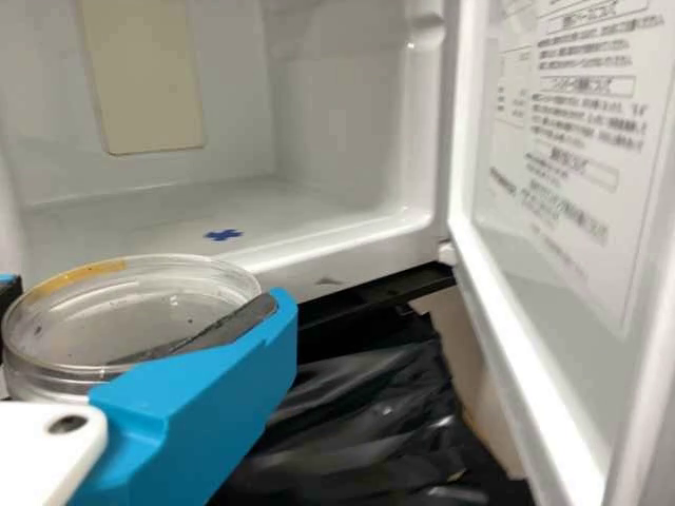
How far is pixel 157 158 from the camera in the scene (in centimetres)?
48.7

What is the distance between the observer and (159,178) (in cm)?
49.2

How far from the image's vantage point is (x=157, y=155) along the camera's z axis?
1.597ft

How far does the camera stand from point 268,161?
536 millimetres
